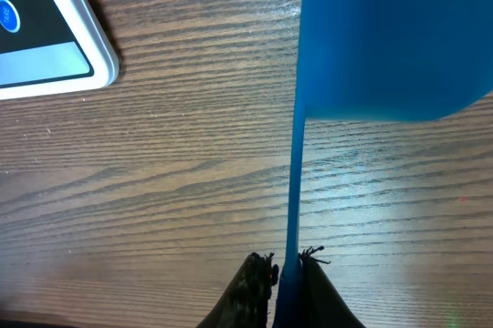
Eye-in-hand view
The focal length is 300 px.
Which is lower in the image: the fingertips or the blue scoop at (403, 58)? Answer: In the image, the fingertips appear lower than the blue scoop at (403, 58).
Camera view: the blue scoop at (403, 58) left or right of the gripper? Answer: I'd say right.
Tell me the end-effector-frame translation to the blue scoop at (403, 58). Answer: Go 4.8 cm right, 5.9 cm up and 6.0 cm forward.
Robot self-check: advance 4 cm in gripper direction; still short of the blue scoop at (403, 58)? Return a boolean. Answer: True
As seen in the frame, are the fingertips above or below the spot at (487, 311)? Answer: In the frame, the fingertips are above the spot at (487, 311).
